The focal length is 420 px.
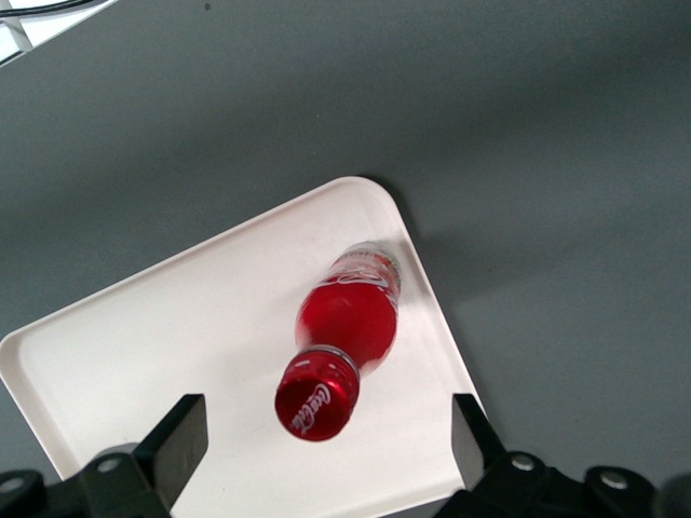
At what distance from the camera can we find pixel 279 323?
0.325 meters

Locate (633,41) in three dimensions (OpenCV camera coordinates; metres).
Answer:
(0.180, -0.139, 0.262)

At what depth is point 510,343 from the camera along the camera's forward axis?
30.8 cm

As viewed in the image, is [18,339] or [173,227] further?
[18,339]

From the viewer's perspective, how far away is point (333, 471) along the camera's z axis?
34.4 centimetres

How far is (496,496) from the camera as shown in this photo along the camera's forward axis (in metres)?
0.079

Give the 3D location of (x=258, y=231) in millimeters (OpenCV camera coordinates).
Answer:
(-69, -21, 313)

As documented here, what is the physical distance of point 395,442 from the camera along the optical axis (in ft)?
1.091

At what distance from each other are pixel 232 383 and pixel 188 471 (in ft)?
0.728

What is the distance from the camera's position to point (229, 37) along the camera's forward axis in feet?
0.947

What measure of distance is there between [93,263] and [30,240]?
5.6 centimetres

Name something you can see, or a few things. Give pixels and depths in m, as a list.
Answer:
- cream-white tray (174, 345): 0.339 m
- coke bottle (348, 319): 0.187 m

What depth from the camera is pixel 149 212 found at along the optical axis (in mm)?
319

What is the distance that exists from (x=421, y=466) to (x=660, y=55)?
336 millimetres

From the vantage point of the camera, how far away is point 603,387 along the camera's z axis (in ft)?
1.004

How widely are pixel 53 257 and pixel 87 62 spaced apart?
0.155 meters

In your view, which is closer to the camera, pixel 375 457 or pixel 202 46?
pixel 202 46

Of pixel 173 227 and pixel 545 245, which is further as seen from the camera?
pixel 173 227
